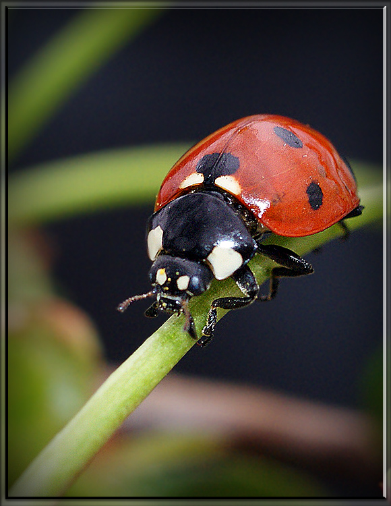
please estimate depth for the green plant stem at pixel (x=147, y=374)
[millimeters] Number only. 17
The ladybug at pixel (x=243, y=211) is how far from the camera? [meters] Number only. 0.022
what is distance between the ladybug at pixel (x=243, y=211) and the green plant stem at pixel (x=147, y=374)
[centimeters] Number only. 0.6
